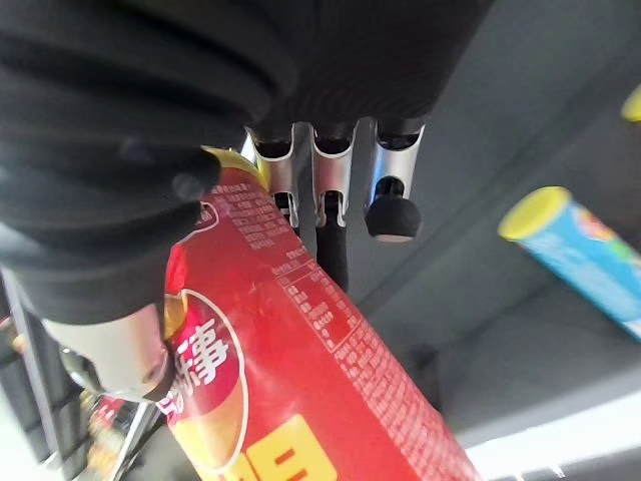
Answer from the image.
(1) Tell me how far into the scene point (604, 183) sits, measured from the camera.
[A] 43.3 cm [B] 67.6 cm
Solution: [A]
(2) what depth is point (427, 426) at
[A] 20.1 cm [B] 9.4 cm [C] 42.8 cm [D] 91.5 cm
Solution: [B]
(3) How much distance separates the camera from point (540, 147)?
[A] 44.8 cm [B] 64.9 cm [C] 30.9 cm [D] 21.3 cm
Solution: [A]
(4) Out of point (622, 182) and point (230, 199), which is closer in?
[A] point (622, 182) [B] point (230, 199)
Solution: [B]
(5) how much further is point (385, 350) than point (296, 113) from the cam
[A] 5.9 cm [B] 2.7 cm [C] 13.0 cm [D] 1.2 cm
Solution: [B]
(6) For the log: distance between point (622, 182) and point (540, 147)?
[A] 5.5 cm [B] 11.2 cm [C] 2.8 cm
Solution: [B]
